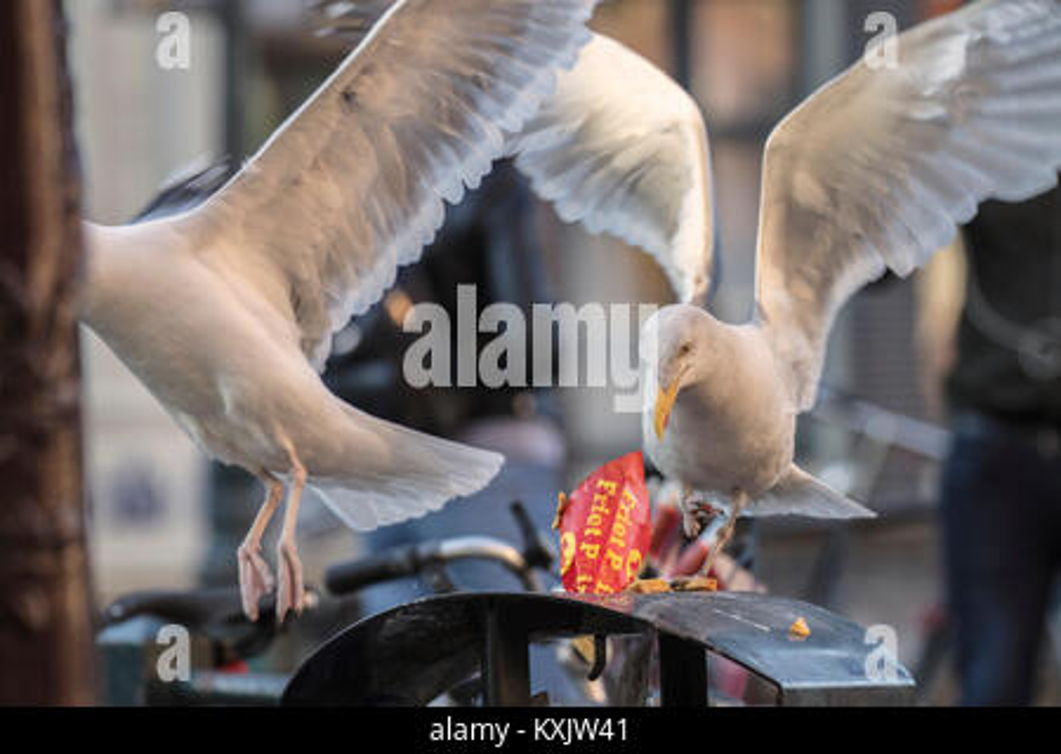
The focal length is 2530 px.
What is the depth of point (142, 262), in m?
2.159
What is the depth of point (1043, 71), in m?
2.482
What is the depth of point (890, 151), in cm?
246.9
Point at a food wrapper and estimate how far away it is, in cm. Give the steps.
Location: (604, 528)
Opposite edges: (588, 592), (625, 455)
Apparent span = √((625 - 588)² + (592 - 455)²) = 142 px
Real span ≈ 13.0 cm
Distance from the camera = focal length × real span / apparent span = 2530 × 13.0 / 142 = 231.6 cm
